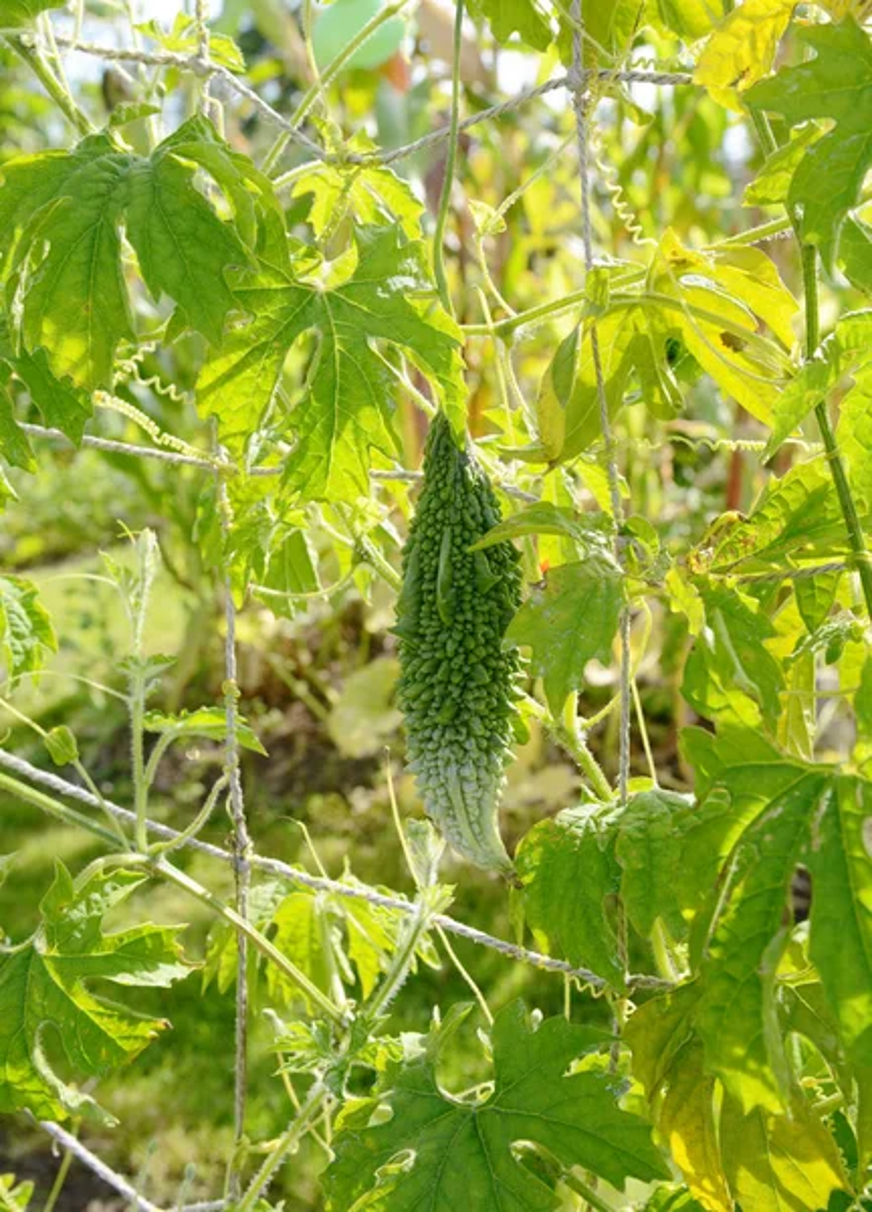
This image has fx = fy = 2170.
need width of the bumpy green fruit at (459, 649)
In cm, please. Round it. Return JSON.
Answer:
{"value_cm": 5}
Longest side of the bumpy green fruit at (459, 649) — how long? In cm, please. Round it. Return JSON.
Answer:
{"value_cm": 19}
